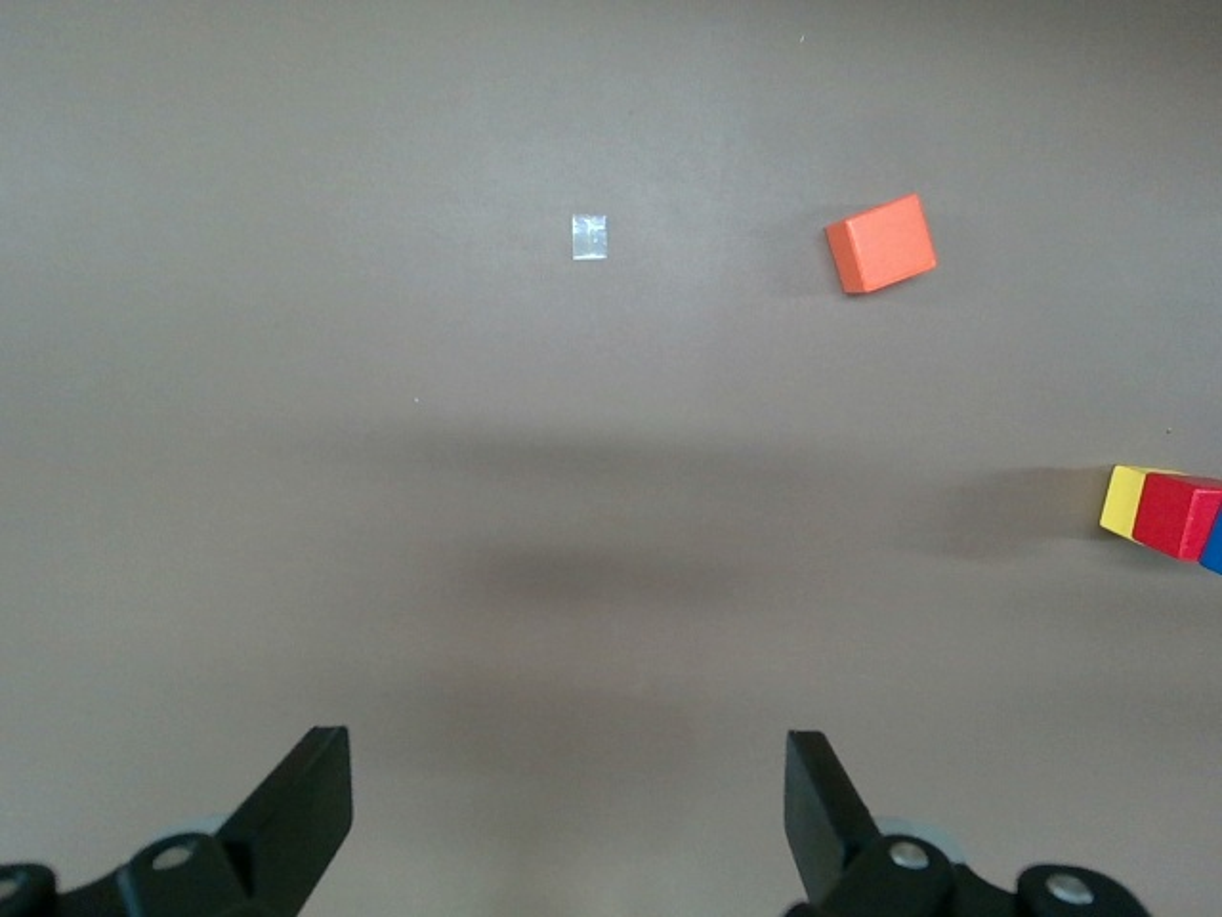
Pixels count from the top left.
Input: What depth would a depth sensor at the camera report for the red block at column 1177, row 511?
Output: 0.481 m, roughly.
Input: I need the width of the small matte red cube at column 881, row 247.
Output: 0.062 m, roughly.
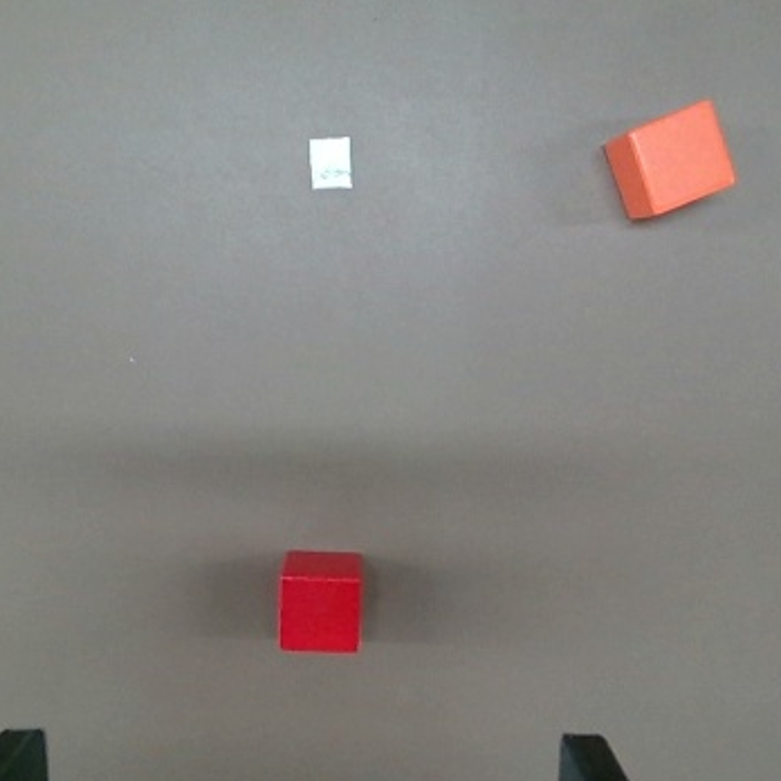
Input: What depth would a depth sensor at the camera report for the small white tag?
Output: 0.521 m, roughly.
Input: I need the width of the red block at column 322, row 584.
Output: 0.049 m, roughly.
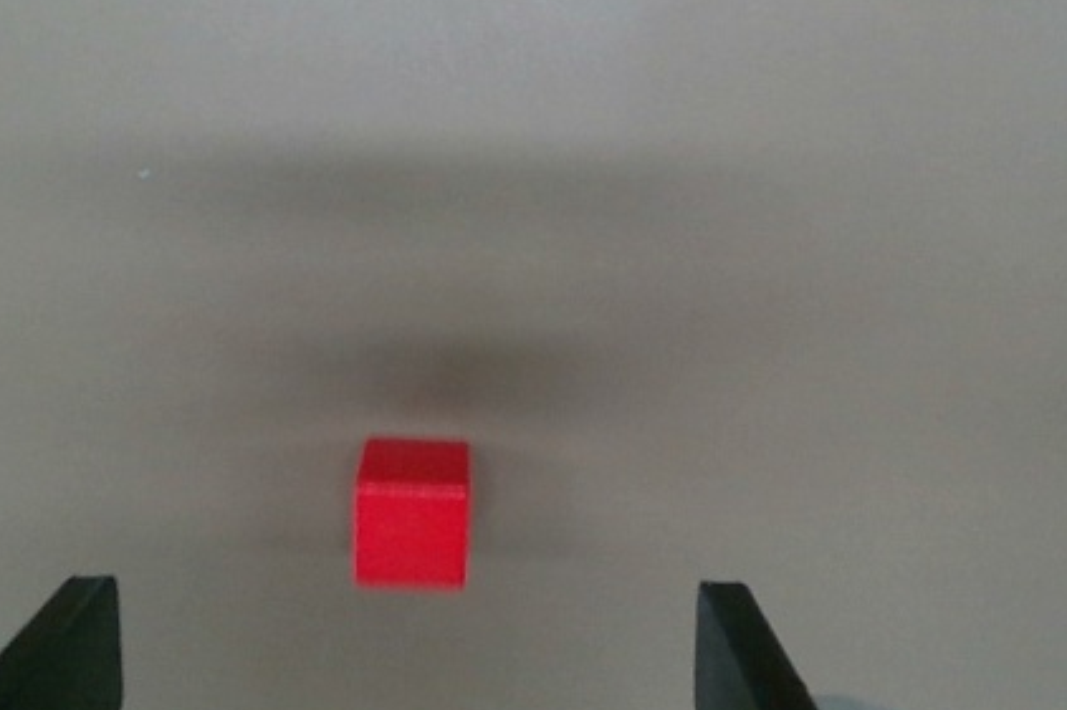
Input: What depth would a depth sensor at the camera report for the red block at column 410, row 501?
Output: 0.415 m, roughly.
